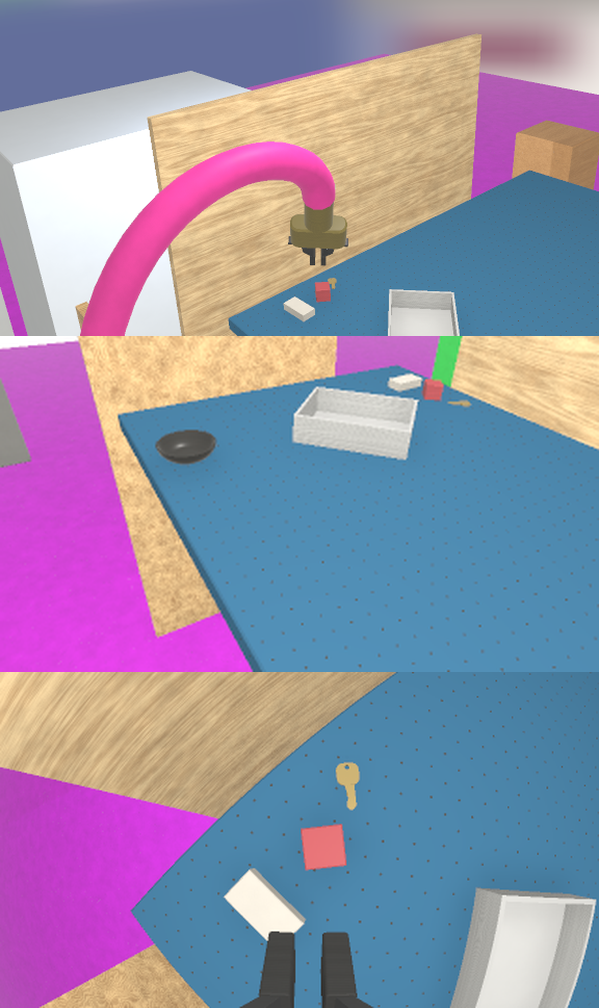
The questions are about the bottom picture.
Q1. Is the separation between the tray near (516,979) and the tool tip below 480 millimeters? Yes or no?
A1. Yes

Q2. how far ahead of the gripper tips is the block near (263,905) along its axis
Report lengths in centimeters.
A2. 9.5 centimeters from the fingertips.

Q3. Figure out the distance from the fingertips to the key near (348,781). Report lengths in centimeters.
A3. The fingertips are 15.4 centimeters from the key near (348,781).

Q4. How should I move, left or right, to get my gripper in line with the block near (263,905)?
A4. I'd say left.

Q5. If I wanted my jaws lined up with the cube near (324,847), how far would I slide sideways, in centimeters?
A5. Best guess: 1.1 centimeters to the right.

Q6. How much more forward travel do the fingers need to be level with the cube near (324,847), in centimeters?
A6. Around 10.0 centimeters forward.

